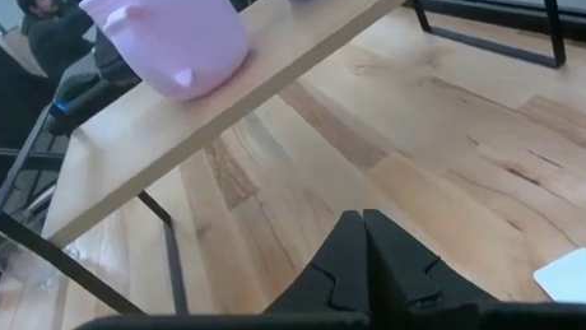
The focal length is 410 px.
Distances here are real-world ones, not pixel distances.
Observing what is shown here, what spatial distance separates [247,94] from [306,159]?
0.623 ft

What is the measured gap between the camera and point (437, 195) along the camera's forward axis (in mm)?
321

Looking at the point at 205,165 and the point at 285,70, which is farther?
the point at 205,165

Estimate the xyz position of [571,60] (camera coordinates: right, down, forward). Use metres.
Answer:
(0.245, -0.092, 0.347)

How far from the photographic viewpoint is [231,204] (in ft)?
1.520

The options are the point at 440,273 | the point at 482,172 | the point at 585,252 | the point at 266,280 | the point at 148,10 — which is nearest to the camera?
the point at 440,273

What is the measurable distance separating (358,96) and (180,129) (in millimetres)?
263

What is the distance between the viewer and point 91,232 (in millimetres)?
595

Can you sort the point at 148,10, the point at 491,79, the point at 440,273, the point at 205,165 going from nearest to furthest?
1. the point at 440,273
2. the point at 148,10
3. the point at 491,79
4. the point at 205,165

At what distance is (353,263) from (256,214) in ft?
1.171

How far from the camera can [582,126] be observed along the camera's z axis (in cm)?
29.4

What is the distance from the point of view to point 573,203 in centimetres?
25.8

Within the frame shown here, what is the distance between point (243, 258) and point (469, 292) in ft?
1.118

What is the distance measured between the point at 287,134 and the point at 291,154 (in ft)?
0.152

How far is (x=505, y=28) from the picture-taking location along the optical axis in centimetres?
42.9

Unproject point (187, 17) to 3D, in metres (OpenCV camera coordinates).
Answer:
(-0.069, -0.098, 0.275)

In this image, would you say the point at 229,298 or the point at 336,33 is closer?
the point at 336,33

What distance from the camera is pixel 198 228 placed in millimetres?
465

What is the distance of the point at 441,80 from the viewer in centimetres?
42.4

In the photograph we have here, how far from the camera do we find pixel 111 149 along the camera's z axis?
0.325 meters

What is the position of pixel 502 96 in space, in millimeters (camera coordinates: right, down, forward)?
(189, -62, 361)

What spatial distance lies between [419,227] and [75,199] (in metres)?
0.245

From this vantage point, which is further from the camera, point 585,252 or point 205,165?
point 205,165
